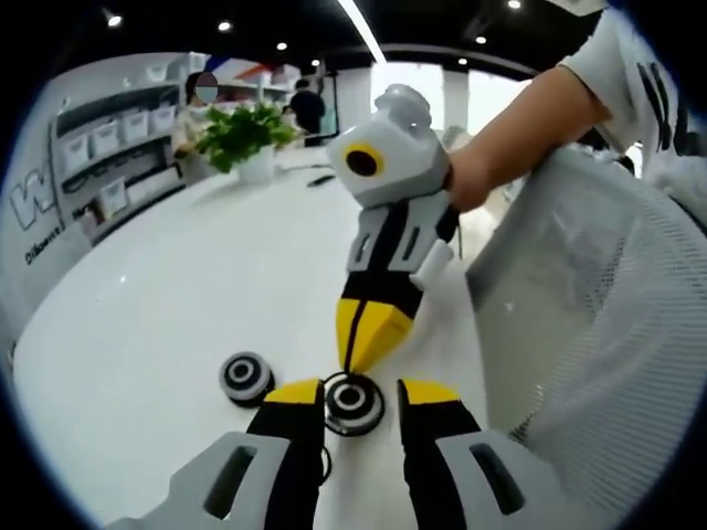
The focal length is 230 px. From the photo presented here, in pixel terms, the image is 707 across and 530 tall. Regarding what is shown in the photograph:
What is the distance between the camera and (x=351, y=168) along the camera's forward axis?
152 millimetres

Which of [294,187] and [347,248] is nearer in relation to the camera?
[347,248]

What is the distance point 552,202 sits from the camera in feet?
0.563

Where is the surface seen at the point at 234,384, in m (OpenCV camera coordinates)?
(-0.088, 0.081, 0.136)

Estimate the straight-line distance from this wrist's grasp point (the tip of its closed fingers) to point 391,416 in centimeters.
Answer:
5.0

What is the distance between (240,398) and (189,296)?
0.607 feet

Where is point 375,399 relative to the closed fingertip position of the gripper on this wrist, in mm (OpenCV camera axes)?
(6, 22, 17)

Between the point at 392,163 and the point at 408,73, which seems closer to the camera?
the point at 392,163

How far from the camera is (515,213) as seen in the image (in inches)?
8.71

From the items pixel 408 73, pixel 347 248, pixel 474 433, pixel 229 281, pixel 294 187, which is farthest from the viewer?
pixel 408 73

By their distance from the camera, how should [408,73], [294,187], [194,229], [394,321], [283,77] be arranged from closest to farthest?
[394,321] → [194,229] → [294,187] → [283,77] → [408,73]

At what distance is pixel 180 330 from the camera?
19.5 cm

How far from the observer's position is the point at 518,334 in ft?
0.617

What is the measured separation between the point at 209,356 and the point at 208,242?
274 millimetres

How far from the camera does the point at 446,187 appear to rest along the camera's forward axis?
16.5 cm

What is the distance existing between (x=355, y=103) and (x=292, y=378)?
5.082 metres

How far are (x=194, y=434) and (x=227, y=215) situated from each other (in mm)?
480

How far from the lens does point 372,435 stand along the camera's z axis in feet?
0.415

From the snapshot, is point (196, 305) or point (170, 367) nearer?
point (170, 367)

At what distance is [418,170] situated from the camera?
0.137m

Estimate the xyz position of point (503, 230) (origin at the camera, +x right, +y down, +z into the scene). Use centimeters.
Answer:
(16.9, -4.8, 23.7)

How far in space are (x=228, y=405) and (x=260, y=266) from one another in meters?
0.192

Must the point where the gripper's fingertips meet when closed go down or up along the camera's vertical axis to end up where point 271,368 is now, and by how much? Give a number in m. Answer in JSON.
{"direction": "down", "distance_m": 0.020}

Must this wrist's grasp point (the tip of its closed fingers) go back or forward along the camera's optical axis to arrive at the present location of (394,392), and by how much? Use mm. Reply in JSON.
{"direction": "forward", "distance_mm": 38}

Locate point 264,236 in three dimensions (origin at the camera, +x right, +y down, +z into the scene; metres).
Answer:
(-0.158, -0.057, 0.366)

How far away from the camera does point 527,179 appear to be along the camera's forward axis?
0.669 ft

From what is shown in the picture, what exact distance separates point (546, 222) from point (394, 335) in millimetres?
198
